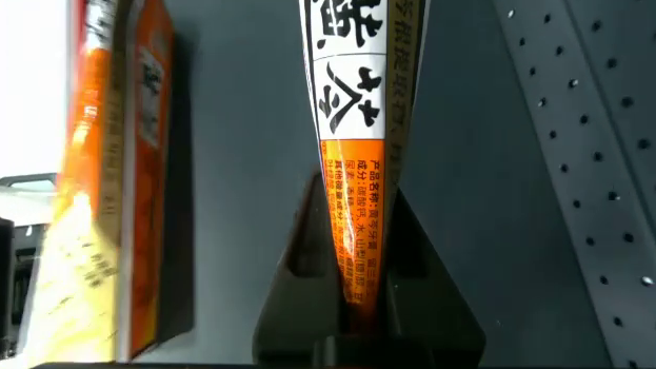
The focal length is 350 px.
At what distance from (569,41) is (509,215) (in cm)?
11.9

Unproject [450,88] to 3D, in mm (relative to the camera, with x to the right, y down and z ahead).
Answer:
(95, -75, 270)

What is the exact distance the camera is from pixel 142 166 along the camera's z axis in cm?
16.7

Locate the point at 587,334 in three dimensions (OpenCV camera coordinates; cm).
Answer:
(16.4, 9.5, 21.9)

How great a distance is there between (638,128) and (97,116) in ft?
0.892

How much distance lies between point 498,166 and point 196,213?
20.6cm

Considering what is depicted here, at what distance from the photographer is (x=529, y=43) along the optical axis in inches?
10.02

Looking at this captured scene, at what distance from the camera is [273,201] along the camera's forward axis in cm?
20.8

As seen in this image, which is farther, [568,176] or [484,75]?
[484,75]

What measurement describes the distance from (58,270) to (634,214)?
0.287 meters

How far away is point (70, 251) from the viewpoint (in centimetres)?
13.5

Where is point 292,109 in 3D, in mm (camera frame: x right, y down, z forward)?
(-24, -50, 231)

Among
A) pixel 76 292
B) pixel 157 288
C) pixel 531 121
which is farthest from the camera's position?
pixel 531 121

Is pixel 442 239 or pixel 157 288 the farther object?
pixel 442 239

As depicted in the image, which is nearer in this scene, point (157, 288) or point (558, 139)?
point (157, 288)

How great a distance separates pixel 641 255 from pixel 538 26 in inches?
6.37

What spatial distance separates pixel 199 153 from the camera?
21.2 centimetres

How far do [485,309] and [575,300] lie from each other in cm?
6.1

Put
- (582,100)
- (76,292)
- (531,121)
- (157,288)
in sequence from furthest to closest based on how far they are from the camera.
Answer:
(531,121), (582,100), (157,288), (76,292)

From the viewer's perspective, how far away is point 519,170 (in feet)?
0.812

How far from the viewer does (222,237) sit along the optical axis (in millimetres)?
199

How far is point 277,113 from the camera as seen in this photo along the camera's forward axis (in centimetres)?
22.8

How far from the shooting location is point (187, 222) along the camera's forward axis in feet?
0.655
